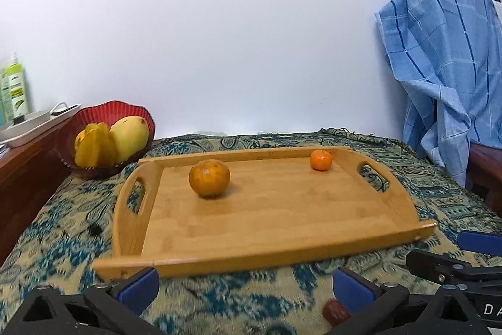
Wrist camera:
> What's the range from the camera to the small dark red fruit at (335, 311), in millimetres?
Maybe 203mm.
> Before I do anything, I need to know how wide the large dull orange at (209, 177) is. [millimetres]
I'd put it at 53mm.
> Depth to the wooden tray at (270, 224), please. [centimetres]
Maybe 31.1cm.
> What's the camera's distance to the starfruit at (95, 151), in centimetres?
Close to 41.7cm.
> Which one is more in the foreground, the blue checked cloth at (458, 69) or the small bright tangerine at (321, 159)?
That would be the small bright tangerine.
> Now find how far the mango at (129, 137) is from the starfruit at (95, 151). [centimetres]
roughly 6.9cm
